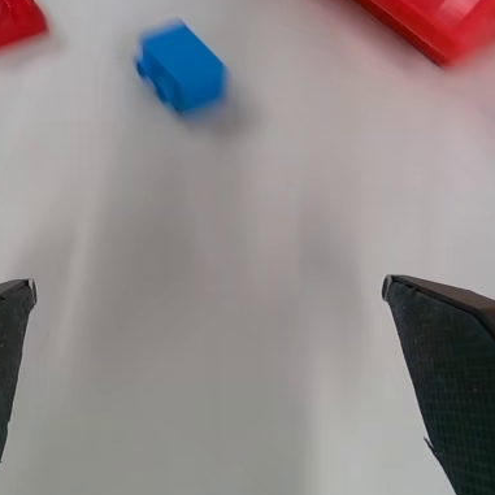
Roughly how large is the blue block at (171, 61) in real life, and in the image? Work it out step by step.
Physical size ≈ 3.7 cm
Endpoints: (145, 35), (212, 102)
Size in the image = √((212 - 145)² + (102 - 35)²) = 95 px
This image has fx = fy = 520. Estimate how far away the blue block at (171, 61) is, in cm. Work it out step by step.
Distance = focal length × physical size / size in the image = 520 × 3.7 / 95 = 20.3 cm
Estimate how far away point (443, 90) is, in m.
0.209
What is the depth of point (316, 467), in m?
0.136
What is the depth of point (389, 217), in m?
0.177
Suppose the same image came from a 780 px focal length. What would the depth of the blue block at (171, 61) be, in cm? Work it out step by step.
Distance = focal length × physical size / size in the image = 780 × 3.7 / 95 = 30.4 cm
